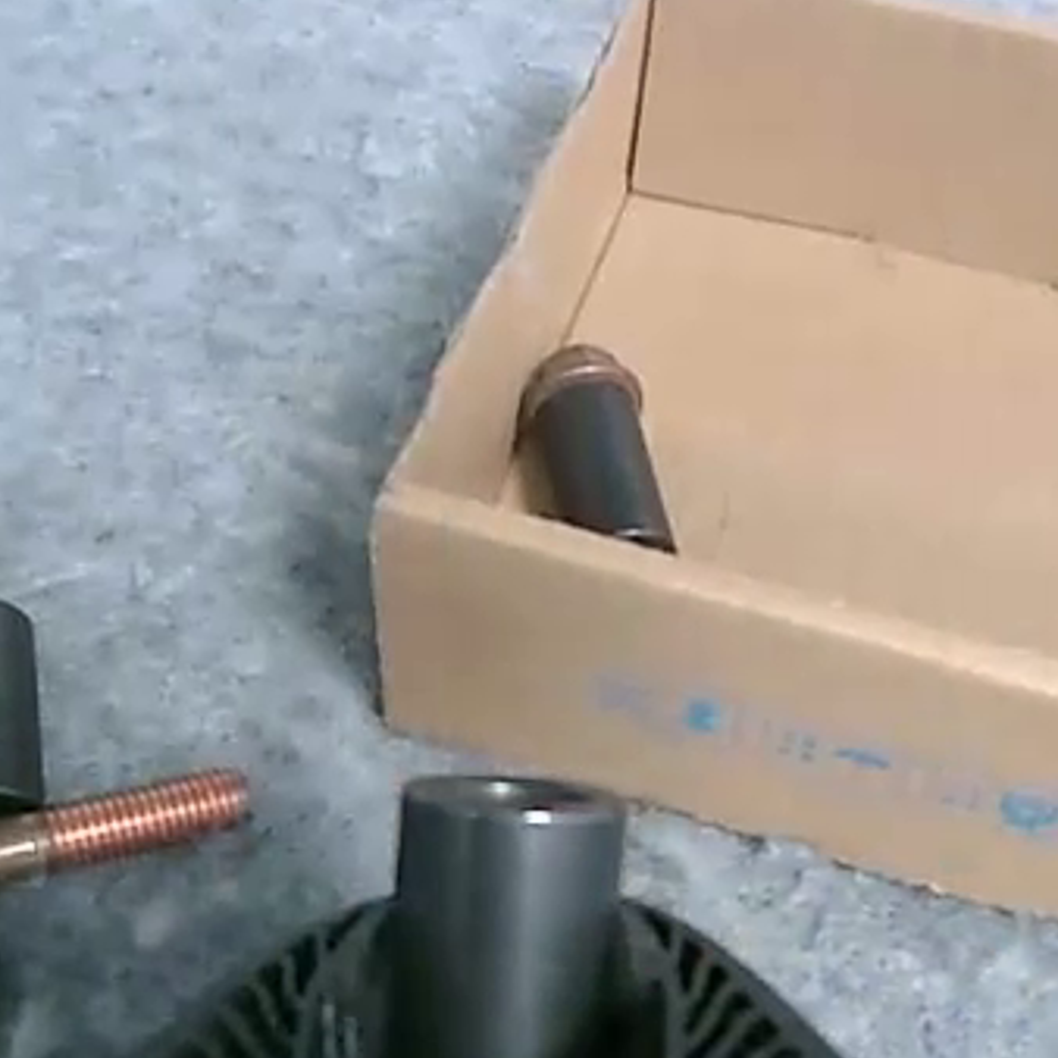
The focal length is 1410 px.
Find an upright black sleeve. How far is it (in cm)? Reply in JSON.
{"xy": [493, 996], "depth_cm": 11.3}
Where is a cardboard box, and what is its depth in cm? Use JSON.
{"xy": [852, 743], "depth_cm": 17.8}
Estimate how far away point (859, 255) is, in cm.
28.1
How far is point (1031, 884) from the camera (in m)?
0.191
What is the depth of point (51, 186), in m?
0.273
